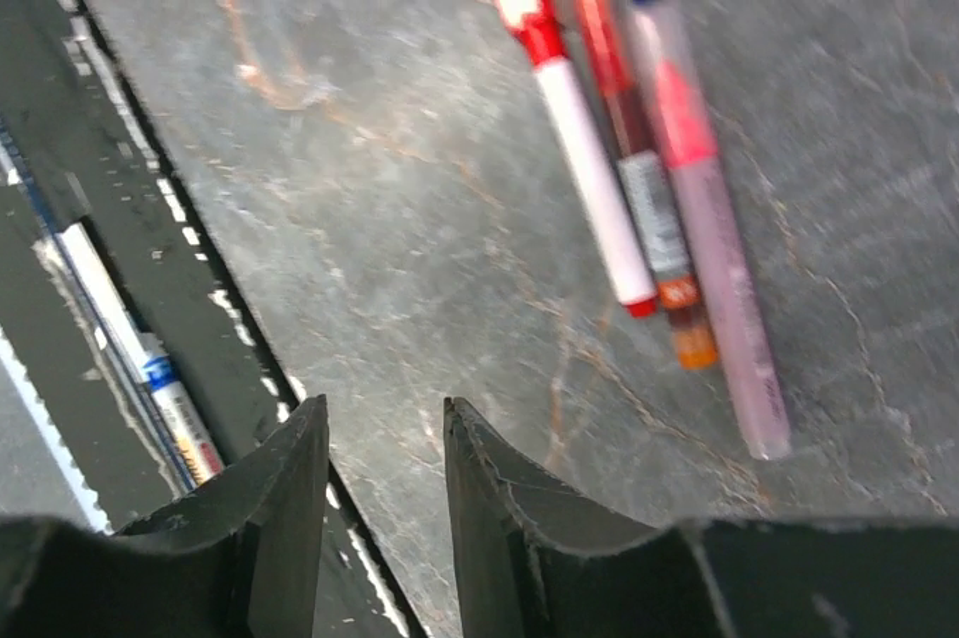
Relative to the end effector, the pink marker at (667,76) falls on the right.
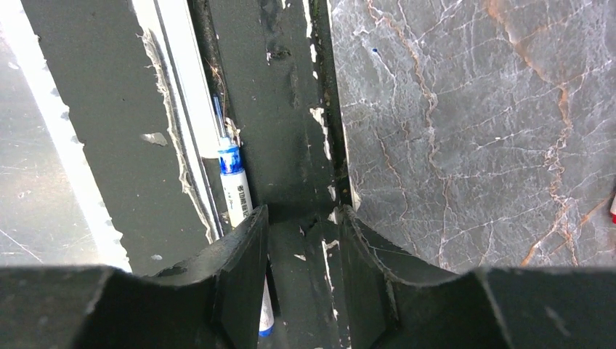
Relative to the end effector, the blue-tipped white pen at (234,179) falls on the left.
